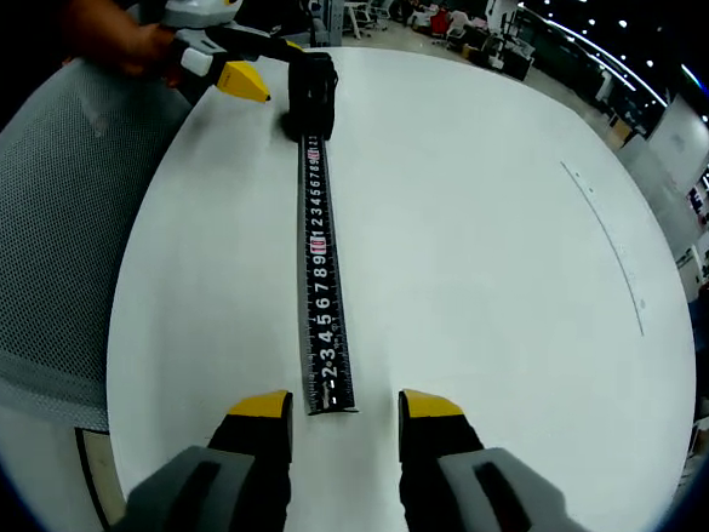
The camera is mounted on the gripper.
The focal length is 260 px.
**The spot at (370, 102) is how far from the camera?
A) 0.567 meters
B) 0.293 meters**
B) 0.293 meters

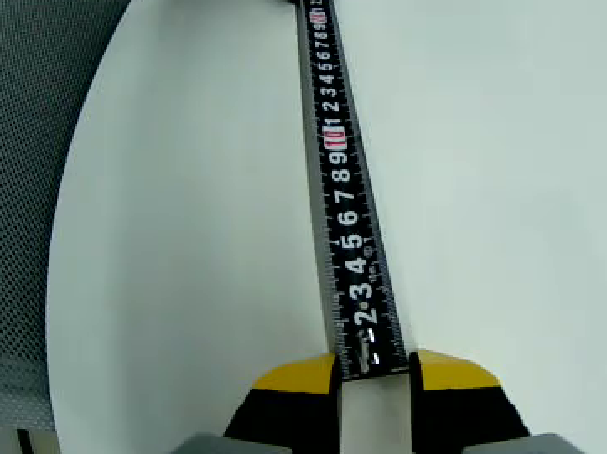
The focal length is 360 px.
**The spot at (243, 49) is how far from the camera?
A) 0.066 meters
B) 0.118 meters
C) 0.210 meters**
C) 0.210 meters

